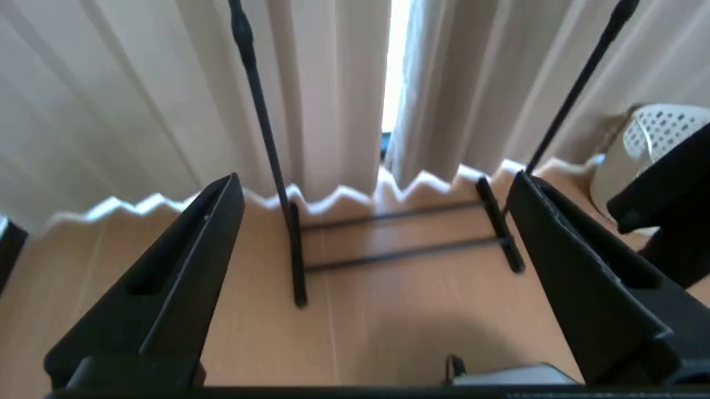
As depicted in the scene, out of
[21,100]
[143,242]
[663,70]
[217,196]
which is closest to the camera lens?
[217,196]

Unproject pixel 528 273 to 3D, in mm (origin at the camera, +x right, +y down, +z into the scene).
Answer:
(603, 252, 1240)

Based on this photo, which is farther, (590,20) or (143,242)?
(143,242)

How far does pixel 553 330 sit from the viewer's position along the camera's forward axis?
113.0 centimetres

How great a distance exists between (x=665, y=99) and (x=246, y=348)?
1.618 m

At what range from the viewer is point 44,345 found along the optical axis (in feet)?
3.713

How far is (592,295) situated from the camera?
136 mm

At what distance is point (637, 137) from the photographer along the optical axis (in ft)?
3.701

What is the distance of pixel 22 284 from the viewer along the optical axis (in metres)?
1.256

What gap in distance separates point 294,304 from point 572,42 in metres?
1.169

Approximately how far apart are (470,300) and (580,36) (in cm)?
85.9

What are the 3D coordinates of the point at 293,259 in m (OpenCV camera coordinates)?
(-0.203, 0.207, 1.251)

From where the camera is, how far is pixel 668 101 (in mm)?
1251

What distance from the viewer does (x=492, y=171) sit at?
1424 millimetres

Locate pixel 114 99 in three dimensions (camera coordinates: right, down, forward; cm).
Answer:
(-63.9, -27.1, 97.0)

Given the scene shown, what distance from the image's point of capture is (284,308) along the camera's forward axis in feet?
3.881

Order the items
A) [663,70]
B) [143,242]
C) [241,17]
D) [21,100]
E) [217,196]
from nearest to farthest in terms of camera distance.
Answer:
1. [217,196]
2. [241,17]
3. [21,100]
4. [663,70]
5. [143,242]

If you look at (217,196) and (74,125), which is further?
(74,125)

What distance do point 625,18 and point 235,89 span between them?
2.958 ft

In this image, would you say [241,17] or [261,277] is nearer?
[241,17]

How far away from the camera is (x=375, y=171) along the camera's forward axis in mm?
1309

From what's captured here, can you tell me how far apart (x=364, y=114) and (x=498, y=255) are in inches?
26.98

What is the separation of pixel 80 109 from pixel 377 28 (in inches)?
32.64
